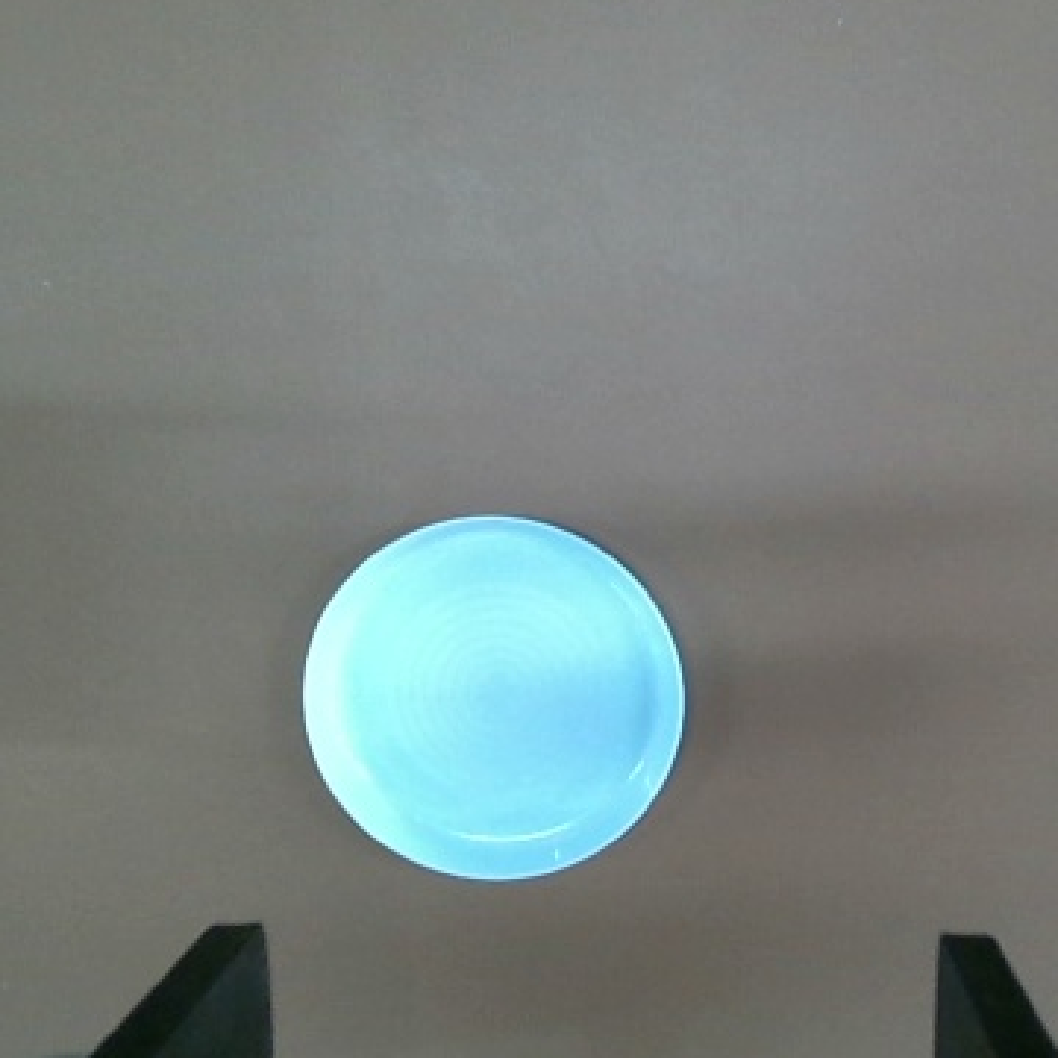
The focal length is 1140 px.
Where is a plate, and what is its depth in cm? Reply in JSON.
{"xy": [489, 668], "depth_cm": 57.0}
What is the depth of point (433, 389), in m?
0.546
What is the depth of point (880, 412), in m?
0.556
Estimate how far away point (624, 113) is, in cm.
52.8
